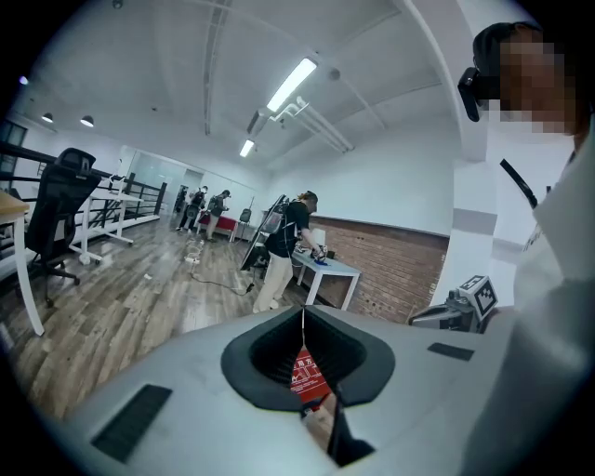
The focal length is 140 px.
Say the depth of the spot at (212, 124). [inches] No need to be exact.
124 inches
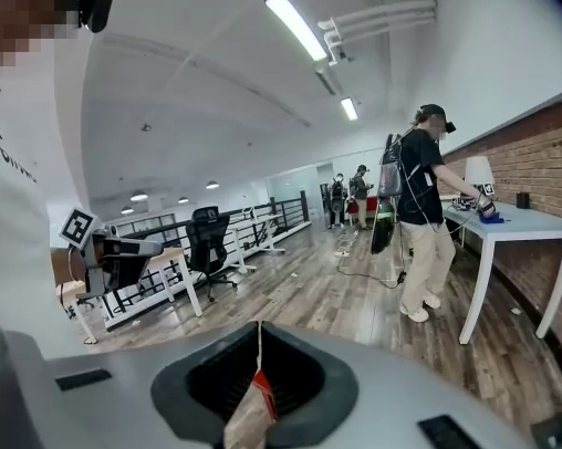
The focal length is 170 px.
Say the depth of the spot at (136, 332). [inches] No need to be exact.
45 inches
